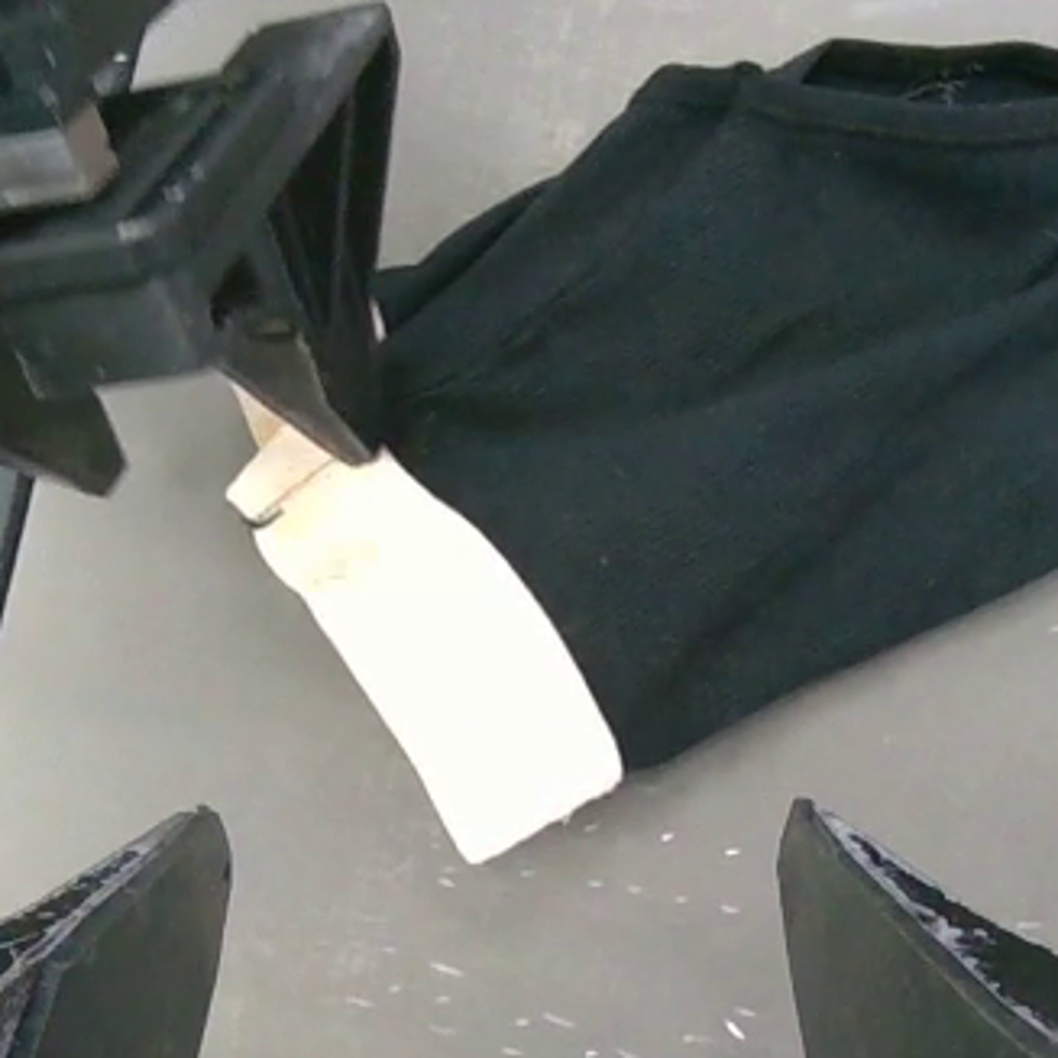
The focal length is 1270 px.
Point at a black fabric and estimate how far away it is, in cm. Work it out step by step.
Position in the image: (868, 328)
Edges: (787, 66), (1037, 574)
Size in the image = √((1037 − 787)² + (574 − 66)²) = 566 px
Actual size ≈ 12.2 cm
Distance = focal length × actual size ÷ size in the image = 1270 × 12.2 ÷ 566 = 27.4 cm
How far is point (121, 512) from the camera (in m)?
0.288
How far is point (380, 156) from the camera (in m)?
0.218
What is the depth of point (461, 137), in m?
0.294
